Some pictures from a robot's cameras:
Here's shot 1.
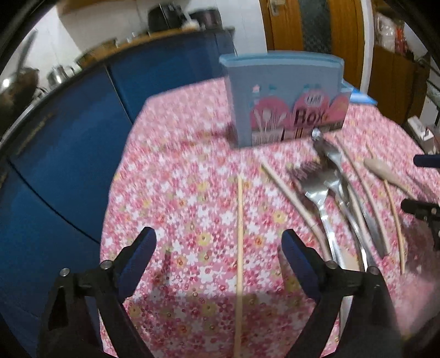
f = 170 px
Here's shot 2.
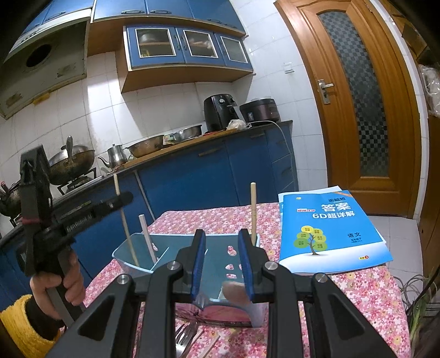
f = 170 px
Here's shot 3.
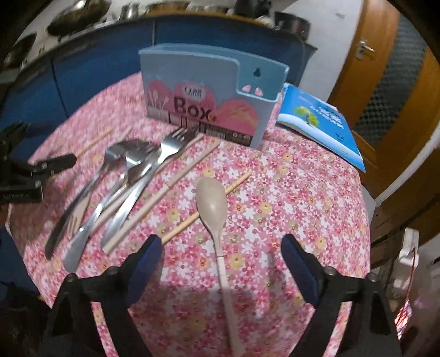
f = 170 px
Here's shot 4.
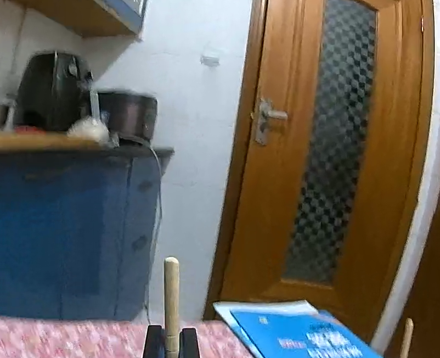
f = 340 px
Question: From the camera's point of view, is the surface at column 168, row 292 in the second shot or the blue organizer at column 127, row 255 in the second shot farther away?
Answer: the blue organizer at column 127, row 255 in the second shot

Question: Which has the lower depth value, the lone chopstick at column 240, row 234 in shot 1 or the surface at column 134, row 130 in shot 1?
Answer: the lone chopstick at column 240, row 234 in shot 1

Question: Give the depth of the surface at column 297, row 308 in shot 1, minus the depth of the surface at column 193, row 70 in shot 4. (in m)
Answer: -1.389 meters

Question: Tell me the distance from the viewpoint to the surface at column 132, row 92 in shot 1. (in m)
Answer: 0.470 meters

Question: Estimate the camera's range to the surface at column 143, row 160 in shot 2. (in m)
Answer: 0.590 meters

